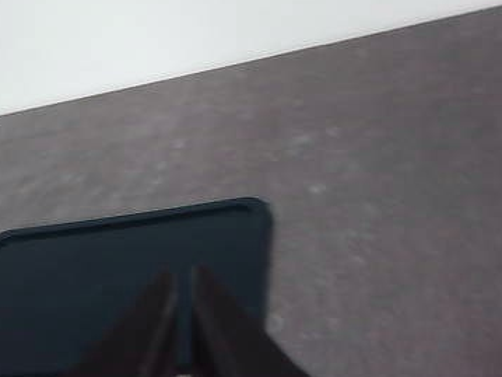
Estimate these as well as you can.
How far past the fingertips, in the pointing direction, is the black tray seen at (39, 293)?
31.7 centimeters
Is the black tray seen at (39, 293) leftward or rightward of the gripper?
left
